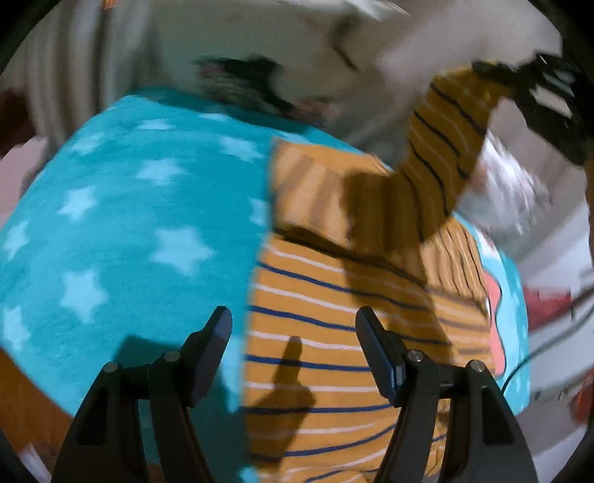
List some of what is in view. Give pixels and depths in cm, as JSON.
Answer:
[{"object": "blanket", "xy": [130, 223], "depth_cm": 18.9}, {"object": "sweater", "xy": [334, 353], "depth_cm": 19.0}]

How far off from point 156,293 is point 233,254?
0.083 m

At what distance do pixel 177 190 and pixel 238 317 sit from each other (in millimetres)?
155

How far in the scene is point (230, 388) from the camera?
15.4cm

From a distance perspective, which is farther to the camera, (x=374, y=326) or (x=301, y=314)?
(x=301, y=314)

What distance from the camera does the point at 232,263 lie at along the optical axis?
212mm

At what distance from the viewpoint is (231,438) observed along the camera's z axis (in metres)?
0.131

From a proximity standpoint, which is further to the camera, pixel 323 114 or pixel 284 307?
pixel 323 114

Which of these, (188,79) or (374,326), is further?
(188,79)

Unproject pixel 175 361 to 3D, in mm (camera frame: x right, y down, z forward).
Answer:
(-42, 40, 66)

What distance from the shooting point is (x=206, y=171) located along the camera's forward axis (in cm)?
25.4

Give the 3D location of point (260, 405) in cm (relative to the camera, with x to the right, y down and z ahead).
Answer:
(-2.7, 12.3, 14.8)

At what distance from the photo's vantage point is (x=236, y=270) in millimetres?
209

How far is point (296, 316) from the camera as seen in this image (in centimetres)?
19.7

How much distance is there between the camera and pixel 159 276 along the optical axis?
0.586ft

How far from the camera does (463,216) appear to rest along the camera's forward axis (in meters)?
0.453

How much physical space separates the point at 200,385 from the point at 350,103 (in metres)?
0.479

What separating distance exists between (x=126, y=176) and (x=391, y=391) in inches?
12.19
